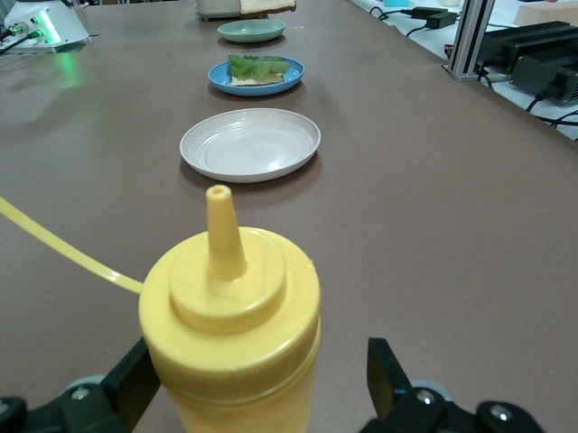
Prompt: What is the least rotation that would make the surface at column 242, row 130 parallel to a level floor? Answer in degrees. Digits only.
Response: 6

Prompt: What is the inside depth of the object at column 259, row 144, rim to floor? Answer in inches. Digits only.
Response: 0.7

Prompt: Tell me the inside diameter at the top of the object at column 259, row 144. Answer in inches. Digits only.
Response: 7.6

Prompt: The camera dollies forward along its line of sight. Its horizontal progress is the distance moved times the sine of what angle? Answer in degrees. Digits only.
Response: 50

